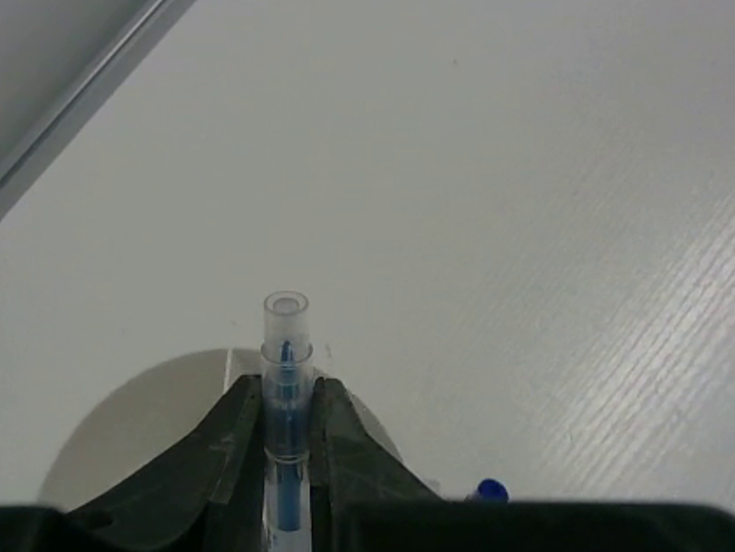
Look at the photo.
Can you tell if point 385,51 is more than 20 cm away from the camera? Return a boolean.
True

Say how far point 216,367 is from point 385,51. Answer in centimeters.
Around 23.5 cm.

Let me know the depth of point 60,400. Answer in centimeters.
Around 35.4 cm.

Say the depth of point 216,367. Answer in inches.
Around 9.6 in.

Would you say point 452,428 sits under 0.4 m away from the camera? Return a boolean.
True

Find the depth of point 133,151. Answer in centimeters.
Around 41.1 cm.

